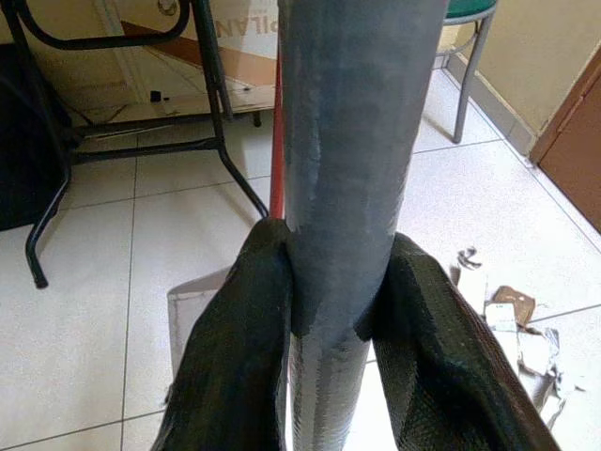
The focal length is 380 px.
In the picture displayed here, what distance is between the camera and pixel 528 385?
28.36 inches

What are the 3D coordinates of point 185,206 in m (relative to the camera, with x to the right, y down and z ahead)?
(-0.299, -0.041, 0.995)

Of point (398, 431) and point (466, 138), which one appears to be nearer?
point (398, 431)

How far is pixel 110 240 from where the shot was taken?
3.061 ft

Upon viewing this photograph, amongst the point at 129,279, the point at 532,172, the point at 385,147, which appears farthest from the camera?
the point at 532,172

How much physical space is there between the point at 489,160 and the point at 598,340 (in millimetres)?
533

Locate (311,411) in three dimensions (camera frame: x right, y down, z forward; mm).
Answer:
(3, 54, 109)

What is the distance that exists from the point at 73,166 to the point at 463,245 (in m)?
1.085

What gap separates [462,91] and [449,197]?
11.60 inches

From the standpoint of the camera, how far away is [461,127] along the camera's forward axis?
3.628ft

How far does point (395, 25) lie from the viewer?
0.050 metres

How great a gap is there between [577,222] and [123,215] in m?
1.161

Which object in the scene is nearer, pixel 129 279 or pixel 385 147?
pixel 385 147

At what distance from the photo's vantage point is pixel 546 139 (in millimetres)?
1026

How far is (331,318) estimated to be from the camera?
0.077 meters

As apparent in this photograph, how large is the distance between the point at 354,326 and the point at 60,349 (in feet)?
2.910

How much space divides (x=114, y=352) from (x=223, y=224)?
37.0 cm

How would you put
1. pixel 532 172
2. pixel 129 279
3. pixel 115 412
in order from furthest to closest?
pixel 532 172, pixel 129 279, pixel 115 412

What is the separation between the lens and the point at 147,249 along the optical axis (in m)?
0.914

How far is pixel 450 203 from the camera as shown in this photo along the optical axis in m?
1.001

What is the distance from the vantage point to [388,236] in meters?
0.068

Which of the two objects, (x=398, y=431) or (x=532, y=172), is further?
(x=532, y=172)

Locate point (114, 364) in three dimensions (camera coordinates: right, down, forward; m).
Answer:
(-0.369, 0.282, 0.753)
